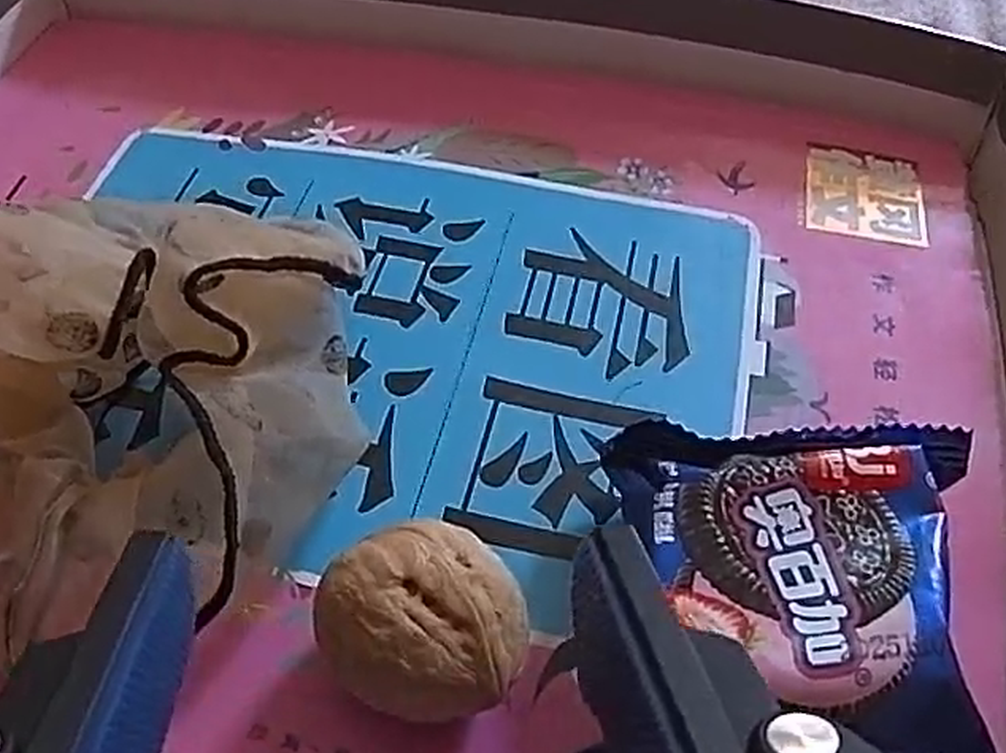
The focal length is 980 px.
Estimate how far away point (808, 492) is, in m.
0.147
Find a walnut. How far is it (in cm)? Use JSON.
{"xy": [421, 628], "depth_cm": 13.8}
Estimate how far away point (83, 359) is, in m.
0.158
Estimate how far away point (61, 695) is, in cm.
8.5
